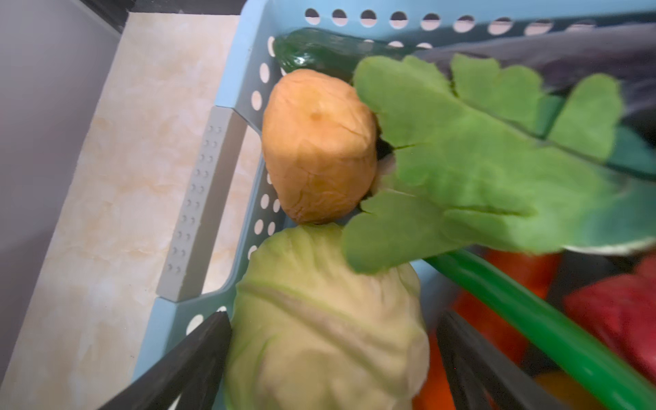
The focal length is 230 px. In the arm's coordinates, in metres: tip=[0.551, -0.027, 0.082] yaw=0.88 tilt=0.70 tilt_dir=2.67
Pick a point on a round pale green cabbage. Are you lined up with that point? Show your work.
Round pale green cabbage: pixel (320, 354)
Spot straight below the gripper: (330, 327)
Error right in the image ≈ 0.001 m
Error up in the image ≈ -0.001 m
Image right, in the arm's axes = (cos(yaw), sin(yaw)) = (cos(0.88), sin(0.88)) = (0.637, 0.771)
Image up, in the arm's axes = (-sin(yaw), cos(yaw)) = (-0.771, 0.637)
Move = error right * image right + error up * image up = 0.001 * (0.637, 0.771) + (-0.001) * (-0.771, 0.637) = (0.001, 0.000) m
New position = tip + move = (0.551, -0.027) + (0.001, 0.000) = (0.552, -0.027) m
Distance to move = sqrt(0.001^2 + 0.000^2) = 0.001 m
Lined up (within 0.02 m)? 0.001 < 0.02, so yes
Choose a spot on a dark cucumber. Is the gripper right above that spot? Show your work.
Dark cucumber: pixel (320, 50)
Spot straight below the gripper: (330, 327)
Error right in the image ≈ -0.003 m
Error up in the image ≈ 0.120 m
Image right, in the arm's axes = (cos(yaw), sin(yaw)) = (cos(0.88), sin(0.88)) = (0.637, 0.771)
Image up, in the arm's axes = (-sin(yaw), cos(yaw)) = (-0.771, 0.637)
Move = error right * image right + error up * image up = -0.003 * (0.637, 0.771) + 0.120 * (-0.771, 0.637) = (-0.094, 0.074) m
New position = tip + move = (0.551, -0.027) + (-0.094, 0.074) = (0.457, 0.047) m
Distance to move = sqrt((-0.094)^2 + 0.074^2) = 0.120 m
Lined up (within 0.02 m)? 0.120 >= 0.02, so no
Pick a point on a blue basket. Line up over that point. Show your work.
Blue basket: pixel (248, 70)
Spot straight below the gripper: (330, 327)
Error right in the image ≈ -0.036 m
Error up in the image ≈ 0.106 m
Image right, in the arm's axes = (cos(yaw), sin(yaw)) = (cos(0.88), sin(0.88)) = (0.637, 0.771)
Image up, in the arm's axes = (-sin(yaw), cos(yaw)) = (-0.771, 0.637)
Move = error right * image right + error up * image up = -0.036 * (0.637, 0.771) + 0.106 * (-0.771, 0.637) = (-0.105, 0.040) m
New position = tip + move = (0.551, -0.027) + (-0.105, 0.040) = (0.446, 0.013) m
Distance to move = sqrt((-0.105)^2 + 0.040^2) = 0.112 m
Lined up to begin with (within 0.02 m)? 0.112 >= 0.02, so no
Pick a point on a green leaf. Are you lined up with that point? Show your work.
Green leaf: pixel (479, 159)
Spot straight below the gripper: (330, 327)
Error right in the image ≈ 0.051 m
Error up in the image ≈ 0.053 m
Image right, in the arm's axes = (cos(yaw), sin(yaw)) = (cos(0.88), sin(0.88)) = (0.637, 0.771)
Image up, in the arm's axes = (-sin(yaw), cos(yaw)) = (-0.771, 0.637)
Move = error right * image right + error up * image up = 0.051 * (0.637, 0.771) + 0.053 * (-0.771, 0.637) = (-0.008, 0.073) m
New position = tip + move = (0.551, -0.027) + (-0.008, 0.073) = (0.543, 0.046) m
Distance to move = sqrt((-0.008)^2 + 0.073^2) = 0.073 m
Lined up (within 0.02 m)? 0.073 >= 0.02, so no
